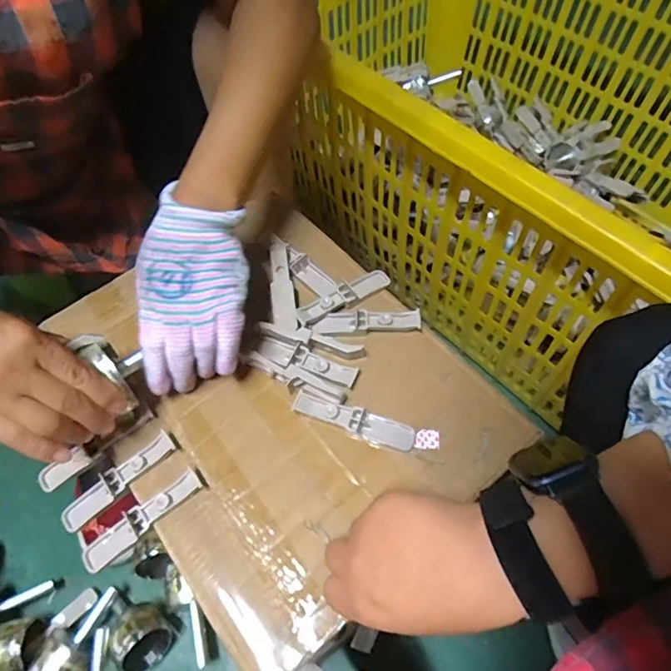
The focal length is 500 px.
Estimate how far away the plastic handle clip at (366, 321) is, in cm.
44.7
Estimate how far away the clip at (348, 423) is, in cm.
39.8
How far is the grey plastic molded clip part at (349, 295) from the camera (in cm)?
46.4
